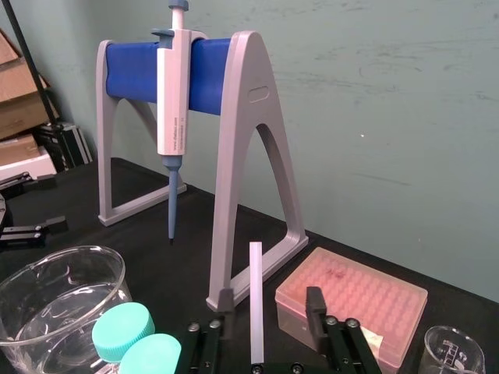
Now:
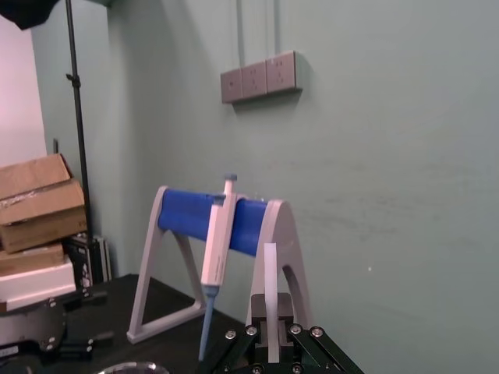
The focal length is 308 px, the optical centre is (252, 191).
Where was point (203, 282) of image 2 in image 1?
[160, 152]
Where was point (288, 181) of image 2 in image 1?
[270, 35]
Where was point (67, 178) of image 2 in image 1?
[14, 57]
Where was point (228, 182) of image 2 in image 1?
[175, 13]
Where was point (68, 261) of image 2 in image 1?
[44, 152]
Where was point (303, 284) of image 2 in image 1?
[285, 148]
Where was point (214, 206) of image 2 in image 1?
[160, 49]
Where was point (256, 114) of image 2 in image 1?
out of view
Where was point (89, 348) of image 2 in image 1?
[37, 235]
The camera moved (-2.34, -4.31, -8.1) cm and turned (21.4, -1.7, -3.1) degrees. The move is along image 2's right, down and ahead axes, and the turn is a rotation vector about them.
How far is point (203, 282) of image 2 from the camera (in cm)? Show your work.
In image 1: (160, 152)
Lens distortion: small
Corrected for the turn = (160, 152) rotated by (-21.4, 1.7, 3.1) degrees = (167, 264)
Parallax in x = 167 - 203 = -36 px
Pixels from centre = 167 - 252 = -85 px
Depth = (focal length * move right - pixels from centre * move ahead) / parallax = (308 * (-2.34) - (-85) * (-8.1)) / (-36) = (-720.72 - 688.5) / (-36) = -1409.22 / (-36) = 39.1 cm
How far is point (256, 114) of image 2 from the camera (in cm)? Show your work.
In image 1: out of view, so can't triangulate
Depth by eye ~ 86.7 cm
